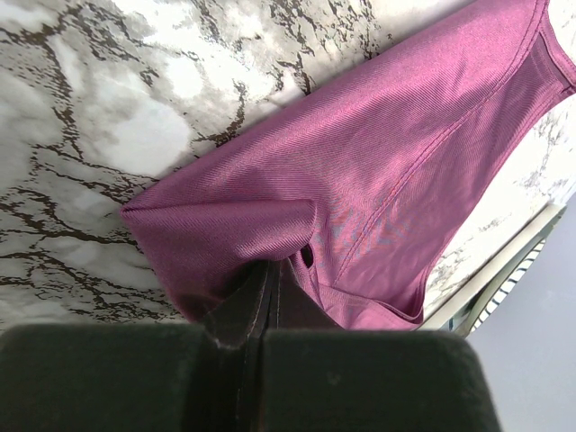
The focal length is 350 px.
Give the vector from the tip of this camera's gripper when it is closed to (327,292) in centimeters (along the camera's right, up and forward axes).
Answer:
(2.8, -2.4, 6.0)

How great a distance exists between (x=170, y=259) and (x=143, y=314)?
3.0cm

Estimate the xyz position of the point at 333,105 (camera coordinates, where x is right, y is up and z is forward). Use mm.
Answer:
(15, 39, 120)

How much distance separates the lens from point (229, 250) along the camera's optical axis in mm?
116

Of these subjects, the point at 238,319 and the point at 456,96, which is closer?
the point at 238,319

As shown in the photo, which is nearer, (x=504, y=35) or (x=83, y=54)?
(x=83, y=54)

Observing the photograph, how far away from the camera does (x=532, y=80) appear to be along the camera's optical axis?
0.221m

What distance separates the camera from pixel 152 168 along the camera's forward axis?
0.097m

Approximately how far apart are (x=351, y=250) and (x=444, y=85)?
0.094 meters

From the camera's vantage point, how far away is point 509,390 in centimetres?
71.9

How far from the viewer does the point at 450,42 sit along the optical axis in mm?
140

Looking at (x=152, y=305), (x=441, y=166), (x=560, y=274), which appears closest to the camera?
(x=152, y=305)

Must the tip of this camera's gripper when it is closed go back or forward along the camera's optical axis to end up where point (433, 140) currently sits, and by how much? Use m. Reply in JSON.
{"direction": "forward", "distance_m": 0.037}

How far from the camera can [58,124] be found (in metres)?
0.077

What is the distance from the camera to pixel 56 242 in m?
0.091

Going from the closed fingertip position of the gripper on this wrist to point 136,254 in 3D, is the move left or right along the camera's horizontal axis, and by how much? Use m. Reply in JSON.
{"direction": "left", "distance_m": 0.042}

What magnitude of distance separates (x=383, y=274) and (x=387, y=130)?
0.433 feet

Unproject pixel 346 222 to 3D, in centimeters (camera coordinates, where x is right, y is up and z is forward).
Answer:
(2.8, -0.1, 17.7)

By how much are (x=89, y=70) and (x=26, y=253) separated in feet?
0.160

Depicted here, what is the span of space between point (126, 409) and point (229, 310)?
0.059 m

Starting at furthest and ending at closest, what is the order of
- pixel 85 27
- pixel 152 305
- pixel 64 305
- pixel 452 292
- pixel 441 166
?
1. pixel 452 292
2. pixel 441 166
3. pixel 152 305
4. pixel 64 305
5. pixel 85 27

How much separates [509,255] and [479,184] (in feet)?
0.981

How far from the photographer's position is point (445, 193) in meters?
0.240

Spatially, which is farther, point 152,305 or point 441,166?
point 441,166

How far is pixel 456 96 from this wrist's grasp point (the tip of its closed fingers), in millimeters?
120

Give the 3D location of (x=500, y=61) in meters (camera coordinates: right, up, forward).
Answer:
(0.107, 0.081, 0.177)

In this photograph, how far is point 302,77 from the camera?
111 mm
